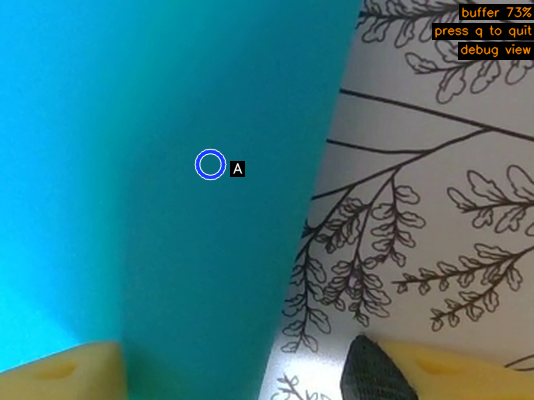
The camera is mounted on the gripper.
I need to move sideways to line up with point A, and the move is 6 mm to the left.
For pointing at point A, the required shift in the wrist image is up.
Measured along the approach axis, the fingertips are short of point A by 10 mm.
